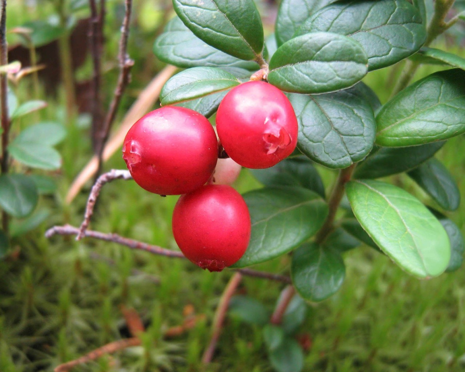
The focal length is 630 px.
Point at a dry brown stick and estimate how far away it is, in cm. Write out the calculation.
Pixel: (151, 249)
Edge pixels: (47, 230), (288, 280)
Size in the image = sqrt((288 - 47)**2 + (280 - 230)**2) = 246 px
True size ~ 3.2 cm
Distance from the camera = focal length * true size / size in the image = 630 * 3.2 / 246 = 8.2 cm
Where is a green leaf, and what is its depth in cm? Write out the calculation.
Pixel: (191, 49)
Edge pixels: (157, 38), (257, 69)
Size in the image = sqrt((257 - 157)**2 + (69 - 38)**2) = 105 px
True size ~ 1.2 cm
Distance from the camera = focal length * true size / size in the image = 630 * 1.2 / 105 = 7.2 cm
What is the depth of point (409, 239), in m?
0.06
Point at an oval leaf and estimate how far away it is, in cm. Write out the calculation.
Pixel: (401, 226)
Edge pixels: (351, 181), (445, 268)
Size in the image = sqrt((445 - 351)**2 + (268 - 181)**2) = 128 px
True size ~ 1.2 cm
Distance from the camera = focal length * true size / size in the image = 630 * 1.2 / 128 = 5.9 cm
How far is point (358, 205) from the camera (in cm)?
6.4
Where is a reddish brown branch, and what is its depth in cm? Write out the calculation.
Pixel: (221, 316)
Edge pixels: (204, 363), (236, 272)
Size in the image = sqrt((236 - 204)**2 + (363 - 272)**2) = 96 px
True size ~ 1.5 cm
Distance from the camera = focal length * true size / size in the image = 630 * 1.5 / 96 = 9.8 cm
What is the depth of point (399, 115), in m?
0.07
